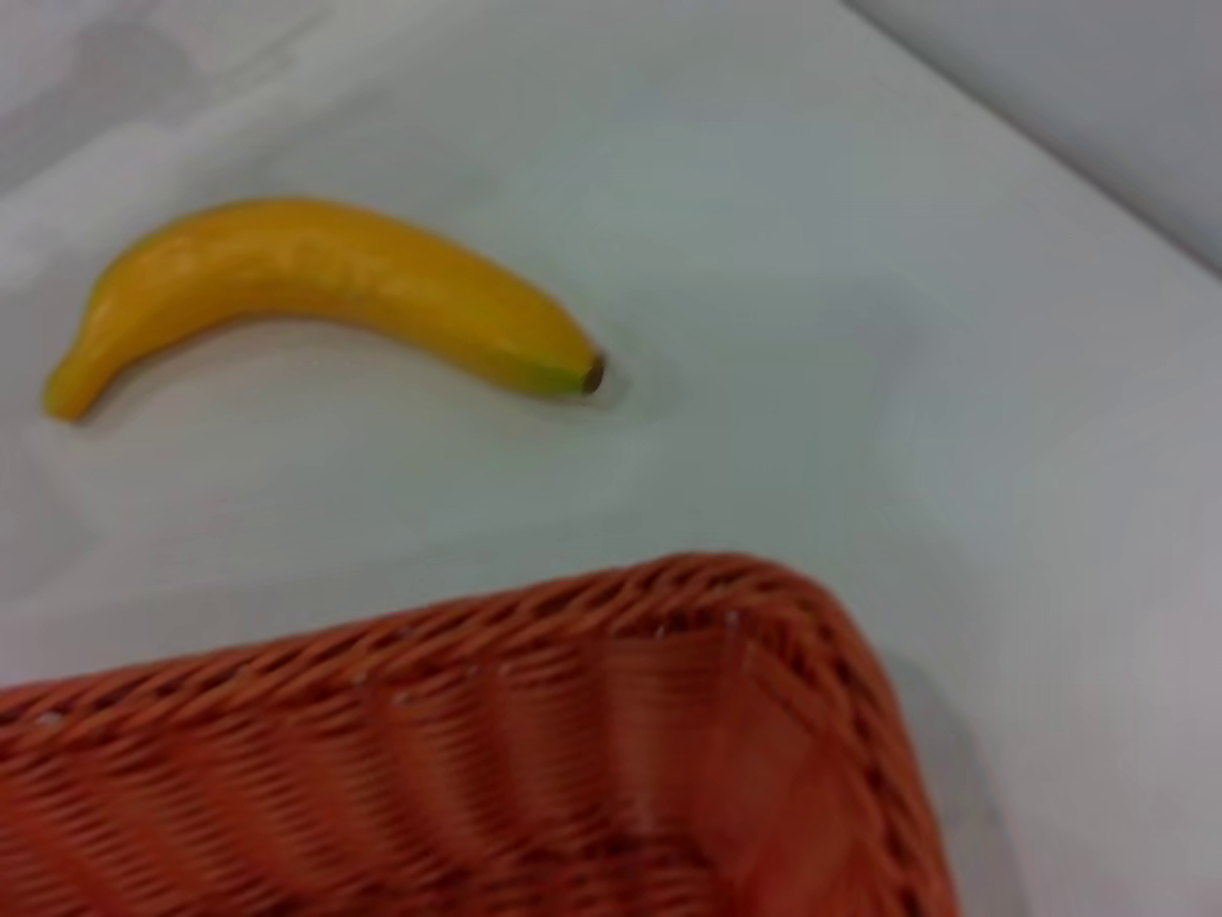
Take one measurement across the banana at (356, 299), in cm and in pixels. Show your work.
Actual size ≈ 13.8 cm
Endpoints: (84, 314), (543, 290)
Size in pixels = √((543 - 84)² + (314 - 290)²) = 460 px
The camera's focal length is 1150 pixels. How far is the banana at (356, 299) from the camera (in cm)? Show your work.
Distance = focal length · actual size / size in pixels = 1150 · 13.8 / 460 = 34.5 cm
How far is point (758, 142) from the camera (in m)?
0.412
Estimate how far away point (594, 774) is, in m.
0.275
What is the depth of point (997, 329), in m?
0.363
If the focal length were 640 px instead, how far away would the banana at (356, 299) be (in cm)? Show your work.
Distance = focal length · actual size / size in pixels = 640 · 13.8 / 460 = 19.2 cm
